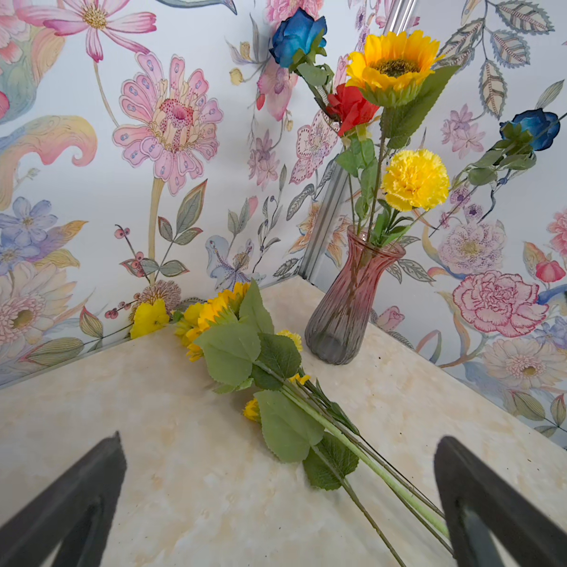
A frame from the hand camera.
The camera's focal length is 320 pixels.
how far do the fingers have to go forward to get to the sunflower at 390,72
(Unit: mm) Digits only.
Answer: 305
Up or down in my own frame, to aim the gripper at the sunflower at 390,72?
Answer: up
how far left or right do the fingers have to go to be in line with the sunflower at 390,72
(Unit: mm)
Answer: 109 right
